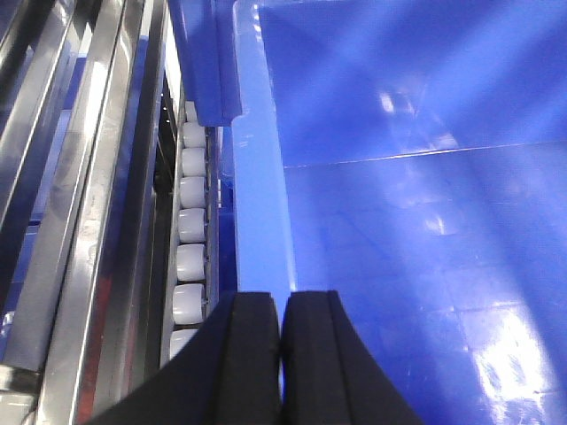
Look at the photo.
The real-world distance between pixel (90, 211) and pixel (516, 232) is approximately 0.35 metres.
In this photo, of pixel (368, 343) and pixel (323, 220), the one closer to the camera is pixel (368, 343).
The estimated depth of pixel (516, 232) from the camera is 0.36 metres.
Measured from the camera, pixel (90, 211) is 0.37 metres away.
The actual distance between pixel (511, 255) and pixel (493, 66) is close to 0.15 metres.
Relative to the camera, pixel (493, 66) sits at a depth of 0.34 metres.
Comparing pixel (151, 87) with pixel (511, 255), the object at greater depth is pixel (151, 87).
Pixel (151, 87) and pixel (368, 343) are 0.36 metres apart.
